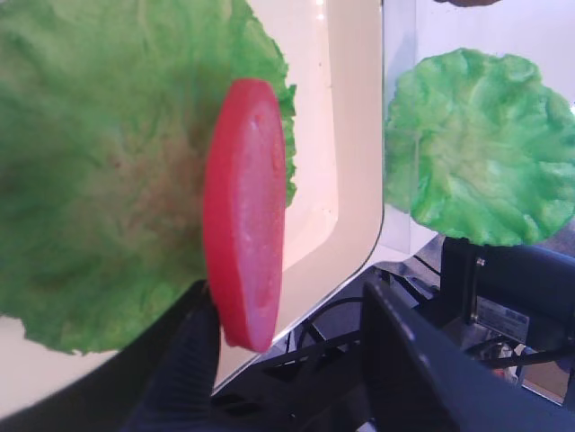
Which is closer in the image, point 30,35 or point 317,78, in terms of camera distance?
point 30,35

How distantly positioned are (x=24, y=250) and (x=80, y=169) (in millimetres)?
25

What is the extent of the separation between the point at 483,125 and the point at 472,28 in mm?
127

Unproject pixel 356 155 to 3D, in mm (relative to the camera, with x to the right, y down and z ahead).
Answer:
(38, -23, 244)

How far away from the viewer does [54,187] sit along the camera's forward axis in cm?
11.9

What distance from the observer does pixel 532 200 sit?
0.249 meters

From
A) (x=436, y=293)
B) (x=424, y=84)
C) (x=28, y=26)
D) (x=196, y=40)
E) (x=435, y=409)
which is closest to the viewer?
(x=435, y=409)

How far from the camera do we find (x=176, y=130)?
0.461 feet

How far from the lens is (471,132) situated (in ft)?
0.831

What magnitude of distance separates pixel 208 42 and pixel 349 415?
0.411 meters

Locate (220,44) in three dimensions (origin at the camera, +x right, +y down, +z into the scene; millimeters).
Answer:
(-22, -49, 142)

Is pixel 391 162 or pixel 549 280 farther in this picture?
pixel 549 280

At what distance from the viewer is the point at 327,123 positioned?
23.7 cm

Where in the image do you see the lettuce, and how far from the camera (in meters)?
[100,162], 0.126 meters

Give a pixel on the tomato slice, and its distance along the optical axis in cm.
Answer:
(244, 211), 10.4 cm

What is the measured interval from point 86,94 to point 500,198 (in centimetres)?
23.1

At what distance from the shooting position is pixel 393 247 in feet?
0.938

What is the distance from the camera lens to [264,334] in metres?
0.122

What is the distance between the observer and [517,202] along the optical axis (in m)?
0.255
